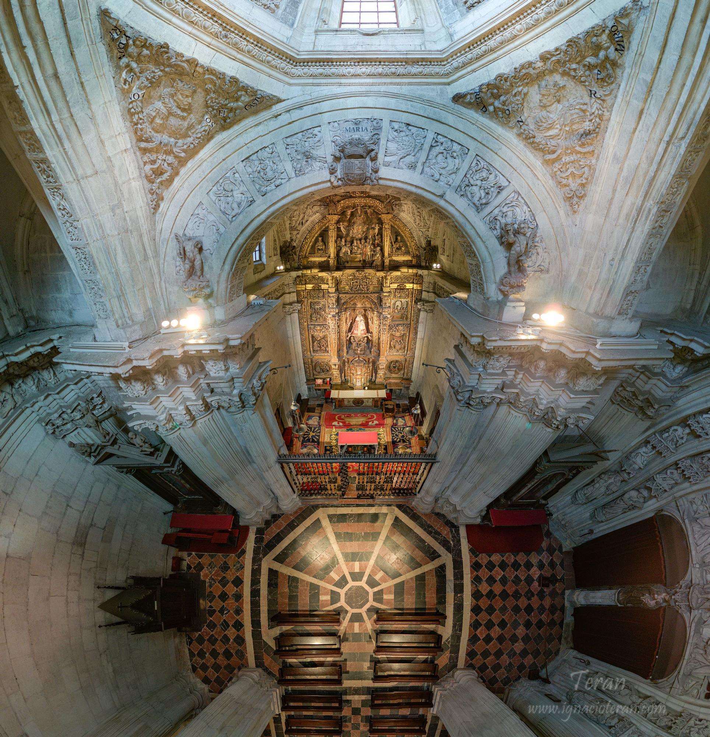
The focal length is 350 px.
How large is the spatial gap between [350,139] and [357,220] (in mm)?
6578

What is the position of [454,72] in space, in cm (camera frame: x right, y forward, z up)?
(153, 536, 453)

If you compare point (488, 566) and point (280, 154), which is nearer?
point (280, 154)

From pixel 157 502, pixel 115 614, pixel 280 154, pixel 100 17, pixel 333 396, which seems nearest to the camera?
pixel 100 17

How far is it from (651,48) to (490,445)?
615cm

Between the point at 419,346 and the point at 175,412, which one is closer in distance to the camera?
the point at 175,412

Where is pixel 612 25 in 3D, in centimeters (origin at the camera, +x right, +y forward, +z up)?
(312, 425, 416)

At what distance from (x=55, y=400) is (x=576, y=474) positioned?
1040 centimetres

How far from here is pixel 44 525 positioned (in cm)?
595

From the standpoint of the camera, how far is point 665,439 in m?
6.09

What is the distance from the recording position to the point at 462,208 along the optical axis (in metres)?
5.91

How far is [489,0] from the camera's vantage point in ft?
16.3

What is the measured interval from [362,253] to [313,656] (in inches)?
472

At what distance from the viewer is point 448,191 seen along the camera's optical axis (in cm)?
589

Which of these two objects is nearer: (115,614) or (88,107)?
(88,107)

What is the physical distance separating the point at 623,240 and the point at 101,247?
24.4 ft

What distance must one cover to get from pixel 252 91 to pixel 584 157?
5.03 meters

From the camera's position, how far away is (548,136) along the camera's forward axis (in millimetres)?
5238

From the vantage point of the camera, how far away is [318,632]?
340 inches

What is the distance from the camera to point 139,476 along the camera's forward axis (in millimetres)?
7707

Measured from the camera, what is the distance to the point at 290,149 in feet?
18.8

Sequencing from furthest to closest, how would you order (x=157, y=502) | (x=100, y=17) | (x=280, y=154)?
(x=157, y=502) > (x=280, y=154) > (x=100, y=17)

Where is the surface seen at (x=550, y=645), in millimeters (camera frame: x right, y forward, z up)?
(4740, 8469, -6710)
